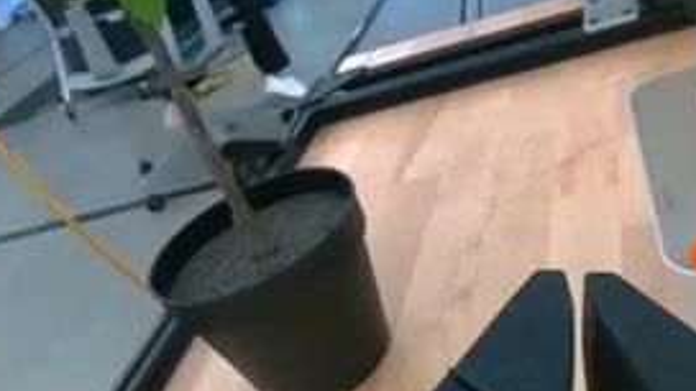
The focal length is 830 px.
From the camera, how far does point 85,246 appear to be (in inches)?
124.39

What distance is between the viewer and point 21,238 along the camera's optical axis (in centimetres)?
349.0

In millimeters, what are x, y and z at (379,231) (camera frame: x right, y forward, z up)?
(26, 621, -26)

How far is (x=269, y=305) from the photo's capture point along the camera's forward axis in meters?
0.43

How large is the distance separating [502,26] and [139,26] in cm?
51.8

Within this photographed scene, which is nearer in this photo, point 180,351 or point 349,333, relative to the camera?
point 349,333

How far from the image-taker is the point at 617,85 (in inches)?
25.65

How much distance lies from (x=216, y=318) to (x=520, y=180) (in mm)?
260

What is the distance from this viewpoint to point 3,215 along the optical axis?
3825 millimetres

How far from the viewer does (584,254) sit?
48.8 centimetres

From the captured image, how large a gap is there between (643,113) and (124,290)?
8.070 ft

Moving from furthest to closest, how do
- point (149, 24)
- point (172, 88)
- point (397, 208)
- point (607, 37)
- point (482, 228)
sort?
point (607, 37) > point (397, 208) > point (482, 228) > point (172, 88) > point (149, 24)

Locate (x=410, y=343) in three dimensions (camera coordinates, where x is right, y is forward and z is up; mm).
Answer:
(38, 491, -87)

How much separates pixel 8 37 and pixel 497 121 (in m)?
5.94

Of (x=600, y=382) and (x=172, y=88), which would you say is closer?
(x=600, y=382)

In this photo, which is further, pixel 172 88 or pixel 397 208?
pixel 397 208

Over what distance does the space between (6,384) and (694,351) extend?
105.80 inches

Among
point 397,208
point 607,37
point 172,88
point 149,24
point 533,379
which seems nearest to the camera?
point 533,379

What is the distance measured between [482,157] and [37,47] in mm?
5576

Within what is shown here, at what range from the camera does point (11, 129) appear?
4.98 m

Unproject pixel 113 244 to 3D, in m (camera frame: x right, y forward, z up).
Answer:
(-0.788, 3.079, -0.166)

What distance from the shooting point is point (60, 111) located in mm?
4892

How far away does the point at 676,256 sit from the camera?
43.4cm
